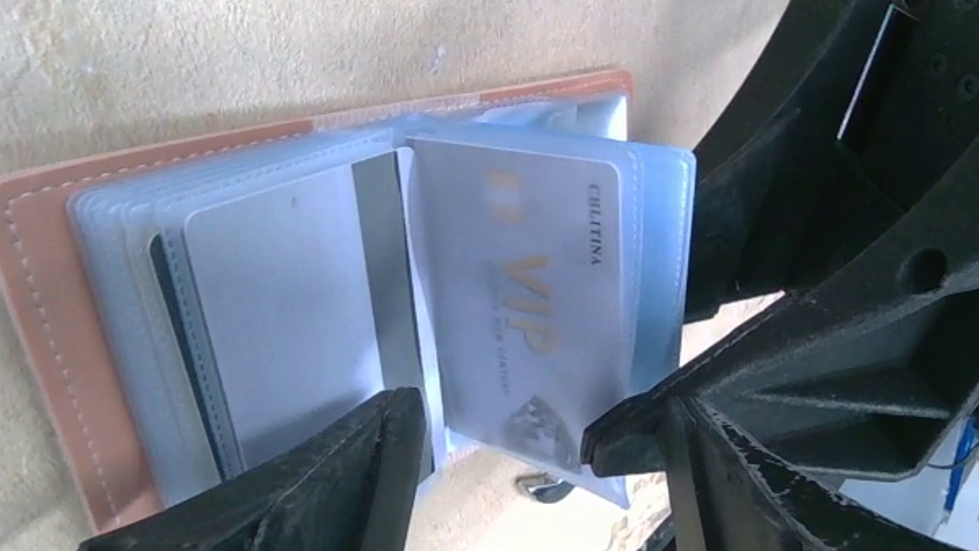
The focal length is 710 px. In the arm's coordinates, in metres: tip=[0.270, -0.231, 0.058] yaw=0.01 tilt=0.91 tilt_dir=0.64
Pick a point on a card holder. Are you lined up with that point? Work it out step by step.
Card holder: at (31, 286)
Going straight down, the gripper lands at: (447, 357)
Error right in the image ≈ -0.074 m
Error up in the image ≈ 0.033 m
Image right, in the arm's axes = (cos(yaw), sin(yaw)) = (cos(0.01), sin(0.01)) = (1.000, 0.010)
Image up, in the arm's axes = (-sin(yaw), cos(yaw)) = (-0.010, 1.000)
Move = error right × image right + error up × image up = -0.074 × (1.000, 0.010) + 0.033 × (-0.010, 1.000) = (-0.074, 0.032) m
Goal = tip + move = (0.270, -0.231) + (-0.074, 0.032) = (0.196, -0.199) m
Length of the move = √((-0.074)² + 0.032²) = 0.081 m
Lined up (within 0.02 m)? 0.081 ≥ 0.02, so no
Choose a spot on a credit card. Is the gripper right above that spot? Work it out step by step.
Credit card: at (530, 286)
Going straight down, the gripper lands at: (447, 357)
Error right in the image ≈ 0.008 m
Error up in the image ≈ 0.021 m
Image right, in the arm's axes = (cos(yaw), sin(yaw)) = (cos(0.01), sin(0.01)) = (1.000, 0.010)
Image up, in the arm's axes = (-sin(yaw), cos(yaw)) = (-0.010, 1.000)
Move = error right × image right + error up × image up = 0.008 × (1.000, 0.010) + 0.021 × (-0.010, 1.000) = (0.008, 0.021) m
Goal = tip + move = (0.270, -0.231) + (0.008, 0.021) = (0.278, -0.210) m
Length of the move = √(0.008² + 0.021²) = 0.022 m
Lined up (within 0.02 m)? 0.022 ≥ 0.02, so no
